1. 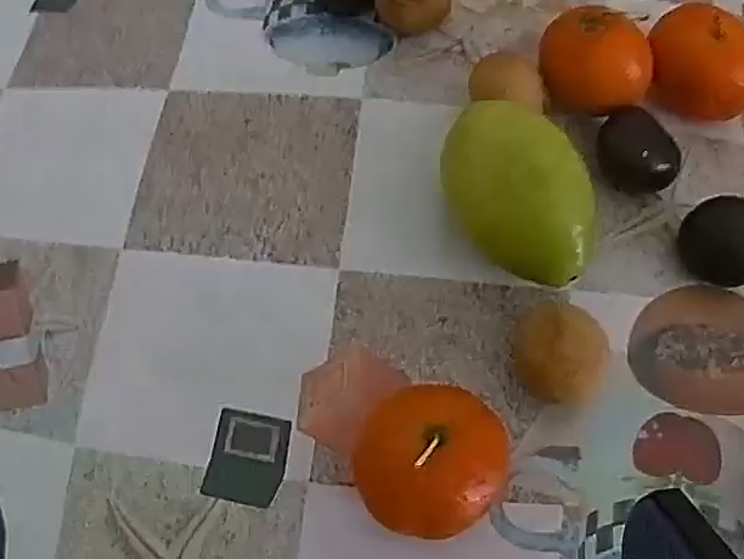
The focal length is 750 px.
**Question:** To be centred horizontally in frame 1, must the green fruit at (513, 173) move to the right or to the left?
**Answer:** Left

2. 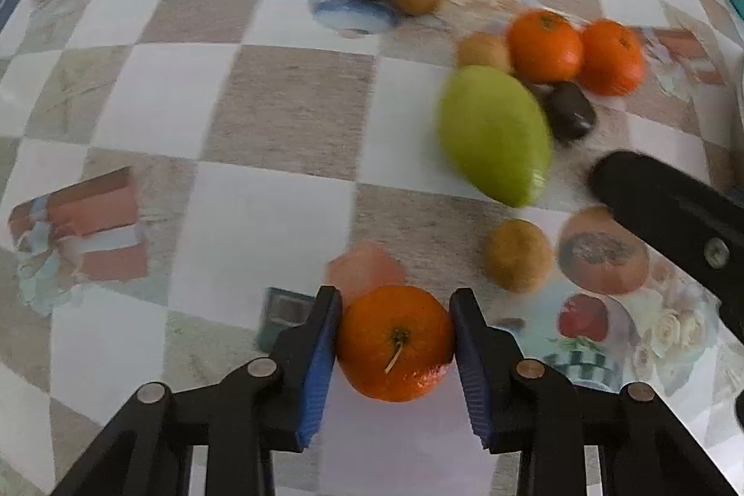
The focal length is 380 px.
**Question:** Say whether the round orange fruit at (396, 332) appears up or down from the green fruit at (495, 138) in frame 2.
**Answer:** Down

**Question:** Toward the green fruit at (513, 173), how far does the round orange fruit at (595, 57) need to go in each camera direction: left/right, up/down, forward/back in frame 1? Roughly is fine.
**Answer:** Left: 0.03 m, down: 0.04 m and back: 0.02 m

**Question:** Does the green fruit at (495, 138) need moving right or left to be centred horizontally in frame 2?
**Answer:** Left

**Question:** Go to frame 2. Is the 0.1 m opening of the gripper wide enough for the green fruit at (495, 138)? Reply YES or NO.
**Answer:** YES

